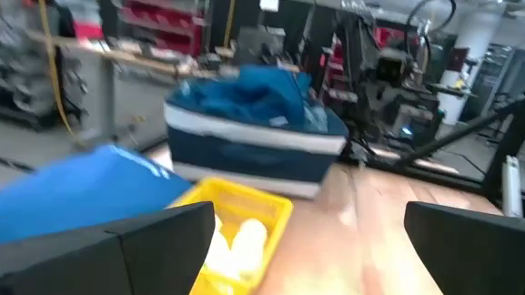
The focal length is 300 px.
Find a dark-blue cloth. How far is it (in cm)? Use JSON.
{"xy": [254, 98], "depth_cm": 46.0}
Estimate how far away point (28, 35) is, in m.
2.050
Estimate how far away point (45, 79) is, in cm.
234.6
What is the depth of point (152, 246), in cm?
7.6
